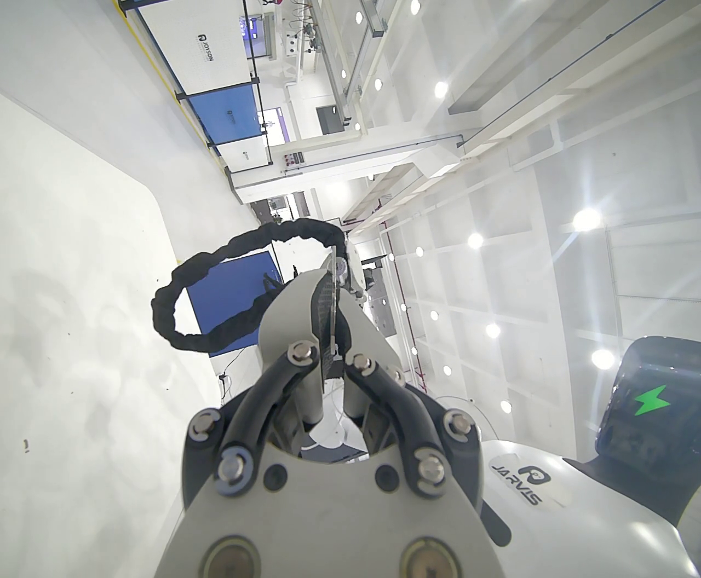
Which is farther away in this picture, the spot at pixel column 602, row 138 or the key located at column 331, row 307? The spot at pixel column 602, row 138
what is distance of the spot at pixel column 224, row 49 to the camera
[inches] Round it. ~110 in
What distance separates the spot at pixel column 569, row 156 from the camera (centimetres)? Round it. ~245 cm
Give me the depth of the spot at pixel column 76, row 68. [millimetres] ~1332 mm
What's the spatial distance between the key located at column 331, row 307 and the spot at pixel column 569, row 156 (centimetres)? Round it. ~358 cm
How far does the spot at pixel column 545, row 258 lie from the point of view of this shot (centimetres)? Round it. ~294 cm
